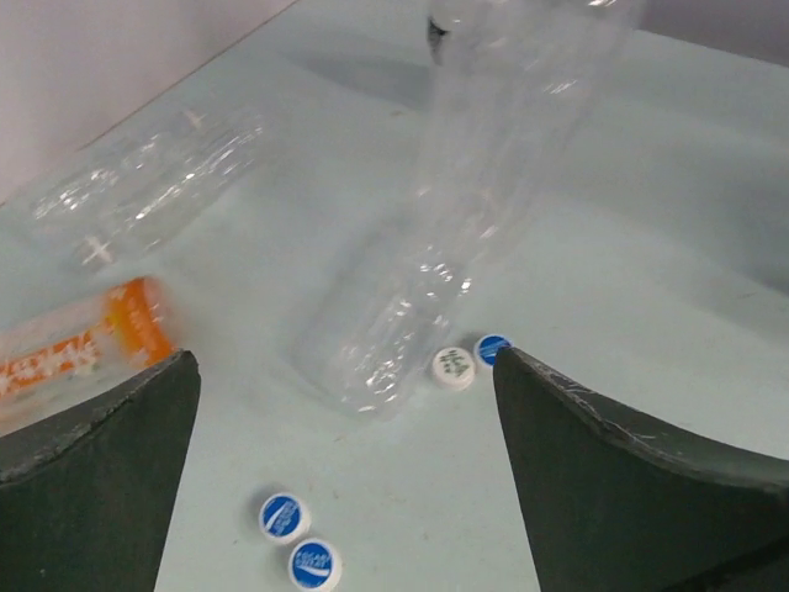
When adding a border on one side to centre the orange bottle at x=101, y=338, which side gets the border, left or right? Answer in JSON.
=> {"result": "left"}
With only leftward moves allowed in the camera's view, which of the orange bottle at x=101, y=338 or the white cap at x=314, y=564 should be moved to close the gap between them? Answer in JSON.
=> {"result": "the white cap"}
